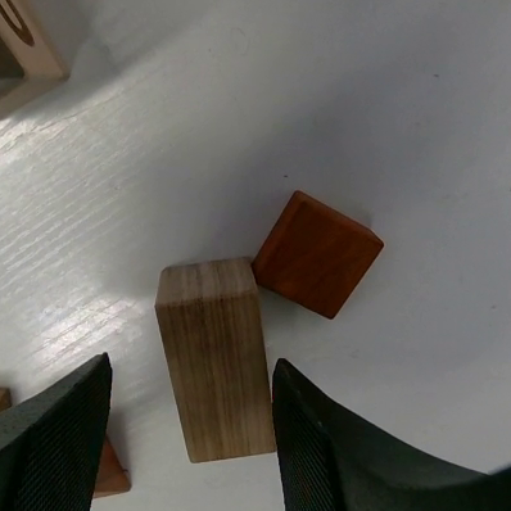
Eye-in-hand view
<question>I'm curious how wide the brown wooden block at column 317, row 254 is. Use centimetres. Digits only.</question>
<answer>3.2</answer>
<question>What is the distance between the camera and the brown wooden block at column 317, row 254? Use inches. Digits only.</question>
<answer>6.0</answer>
